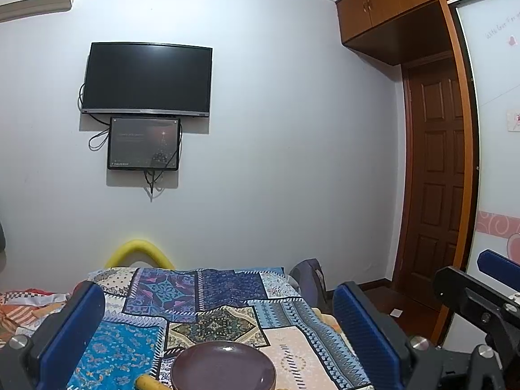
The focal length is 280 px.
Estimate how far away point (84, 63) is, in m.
1.333
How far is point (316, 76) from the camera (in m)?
1.727
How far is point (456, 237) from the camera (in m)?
1.450
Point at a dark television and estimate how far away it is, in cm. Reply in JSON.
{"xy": [147, 78], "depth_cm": 138.3}
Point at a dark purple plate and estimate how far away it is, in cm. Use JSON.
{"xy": [223, 372], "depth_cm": 45.9}
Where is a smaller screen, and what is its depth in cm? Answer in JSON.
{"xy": [143, 144], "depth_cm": 141.9}
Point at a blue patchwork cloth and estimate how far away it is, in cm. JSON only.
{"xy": [129, 345], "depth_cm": 52.4}
